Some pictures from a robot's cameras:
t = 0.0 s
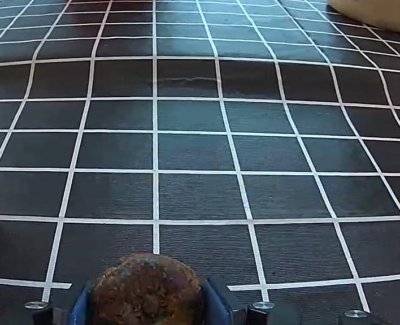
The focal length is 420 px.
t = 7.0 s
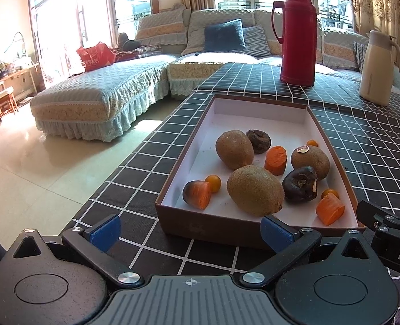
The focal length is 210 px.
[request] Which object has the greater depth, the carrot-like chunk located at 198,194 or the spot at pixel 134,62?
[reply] The spot at pixel 134,62.
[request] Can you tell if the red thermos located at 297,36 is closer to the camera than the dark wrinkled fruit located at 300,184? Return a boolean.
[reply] False
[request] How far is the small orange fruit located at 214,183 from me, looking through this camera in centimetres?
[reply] Approx. 25.5 cm.
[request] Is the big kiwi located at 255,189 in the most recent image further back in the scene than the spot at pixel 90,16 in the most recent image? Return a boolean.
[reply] False
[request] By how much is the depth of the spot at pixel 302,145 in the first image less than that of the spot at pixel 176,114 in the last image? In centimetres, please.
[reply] 20.1 cm.
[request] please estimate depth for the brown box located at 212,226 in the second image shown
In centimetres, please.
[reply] Approx. 18.6 cm.
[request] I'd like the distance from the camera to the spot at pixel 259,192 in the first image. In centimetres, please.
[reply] Approx. 22.9 cm.
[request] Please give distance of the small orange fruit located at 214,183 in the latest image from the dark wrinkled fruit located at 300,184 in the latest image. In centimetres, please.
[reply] Approx. 10.6 cm.
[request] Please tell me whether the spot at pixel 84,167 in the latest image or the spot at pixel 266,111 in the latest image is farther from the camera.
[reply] The spot at pixel 84,167 in the latest image.
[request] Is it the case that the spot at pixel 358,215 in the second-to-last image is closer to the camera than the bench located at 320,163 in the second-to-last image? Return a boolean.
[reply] True
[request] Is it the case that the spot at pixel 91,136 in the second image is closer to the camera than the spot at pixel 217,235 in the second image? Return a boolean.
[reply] False
